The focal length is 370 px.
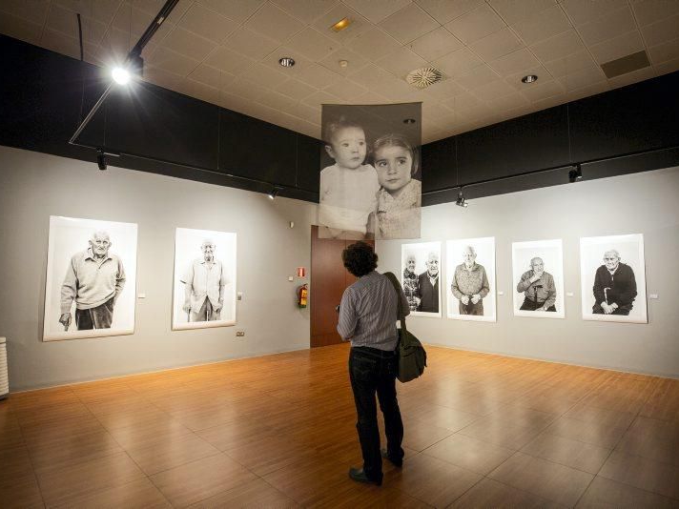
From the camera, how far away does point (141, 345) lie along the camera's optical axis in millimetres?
6186

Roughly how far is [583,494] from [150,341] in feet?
20.1

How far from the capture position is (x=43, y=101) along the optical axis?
524 cm

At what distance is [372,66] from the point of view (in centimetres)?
553

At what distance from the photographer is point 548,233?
707 centimetres

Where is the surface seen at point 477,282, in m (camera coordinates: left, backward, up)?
(-3.03, -8.00, -0.62)

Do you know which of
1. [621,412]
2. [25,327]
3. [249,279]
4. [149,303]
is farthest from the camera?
[249,279]

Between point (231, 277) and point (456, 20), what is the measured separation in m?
5.64

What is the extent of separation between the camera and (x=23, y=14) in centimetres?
460

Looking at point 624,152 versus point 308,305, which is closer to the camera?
point 624,152

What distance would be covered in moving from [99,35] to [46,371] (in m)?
4.61

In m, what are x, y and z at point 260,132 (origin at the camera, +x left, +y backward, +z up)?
(1.56, -7.44, 2.44)

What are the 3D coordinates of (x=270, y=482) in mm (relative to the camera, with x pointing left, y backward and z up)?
(514, -2796, -1711)

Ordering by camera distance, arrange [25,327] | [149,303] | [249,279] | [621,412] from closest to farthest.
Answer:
[621,412]
[25,327]
[149,303]
[249,279]

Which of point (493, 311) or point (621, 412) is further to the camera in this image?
point (493, 311)

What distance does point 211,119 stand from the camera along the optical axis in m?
6.78

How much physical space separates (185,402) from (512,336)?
610 cm

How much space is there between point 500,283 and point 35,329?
314 inches

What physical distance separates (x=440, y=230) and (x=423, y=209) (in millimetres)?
725

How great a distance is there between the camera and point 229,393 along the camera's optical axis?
16.8 ft

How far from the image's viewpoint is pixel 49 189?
547cm

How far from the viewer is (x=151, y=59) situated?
5480 millimetres
